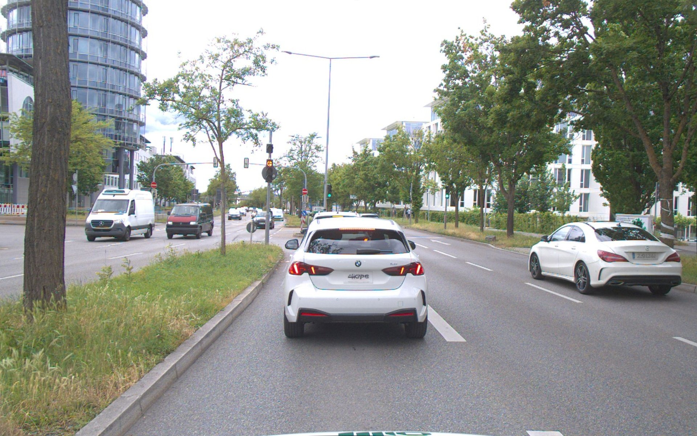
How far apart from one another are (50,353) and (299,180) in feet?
196

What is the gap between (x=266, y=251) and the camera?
61.2 ft

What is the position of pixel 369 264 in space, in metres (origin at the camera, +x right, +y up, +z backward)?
(0.18, -0.55, -6.78)

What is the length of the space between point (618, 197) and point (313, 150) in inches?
1931

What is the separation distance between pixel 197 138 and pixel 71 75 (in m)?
10.8

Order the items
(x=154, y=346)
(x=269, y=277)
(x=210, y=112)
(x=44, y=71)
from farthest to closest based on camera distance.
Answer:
(x=210, y=112)
(x=269, y=277)
(x=44, y=71)
(x=154, y=346)

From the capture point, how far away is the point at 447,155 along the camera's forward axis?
38.7 meters

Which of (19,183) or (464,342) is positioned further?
(19,183)

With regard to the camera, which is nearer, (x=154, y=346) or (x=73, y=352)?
(x=73, y=352)

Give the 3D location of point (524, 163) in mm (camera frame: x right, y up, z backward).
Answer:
(9369, 2671, -32348)

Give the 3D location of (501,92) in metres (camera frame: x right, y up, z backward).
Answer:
(5.07, 4.01, -20.15)

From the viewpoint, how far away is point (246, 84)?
16796 millimetres

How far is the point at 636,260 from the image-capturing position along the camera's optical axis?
10610mm

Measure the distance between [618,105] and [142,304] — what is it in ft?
48.9

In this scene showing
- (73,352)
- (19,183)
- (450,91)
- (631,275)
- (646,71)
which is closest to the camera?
(73,352)

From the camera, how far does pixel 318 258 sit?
6.81m

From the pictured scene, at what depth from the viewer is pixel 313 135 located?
79.5m

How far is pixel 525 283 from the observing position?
1343 centimetres

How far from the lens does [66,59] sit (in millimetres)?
6549

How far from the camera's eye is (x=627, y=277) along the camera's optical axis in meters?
10.6

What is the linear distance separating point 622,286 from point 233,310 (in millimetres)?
7014

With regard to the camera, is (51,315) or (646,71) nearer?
(51,315)

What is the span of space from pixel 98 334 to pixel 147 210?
93.9 ft
